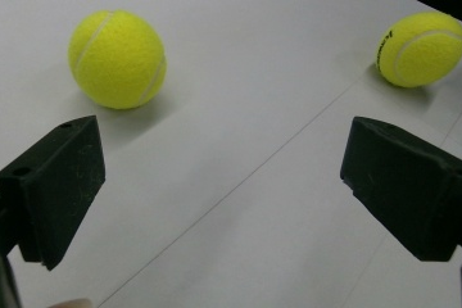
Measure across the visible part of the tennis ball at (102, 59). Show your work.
True span: about 6.2 cm
Edge pixels: (68, 59), (164, 59)
Span in pixels = 164 - 68 = 96 px
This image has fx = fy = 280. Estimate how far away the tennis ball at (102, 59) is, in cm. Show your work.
Distance = focal length * true span / span in pixels = 280 * 6.2 / 96 = 18.1 cm
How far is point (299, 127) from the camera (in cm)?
23.1
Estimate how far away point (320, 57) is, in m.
0.293
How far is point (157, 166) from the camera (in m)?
0.192
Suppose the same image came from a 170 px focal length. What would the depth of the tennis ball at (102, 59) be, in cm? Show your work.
Distance = focal length * true span / span in pixels = 170 * 6.2 / 96 = 11.0 cm
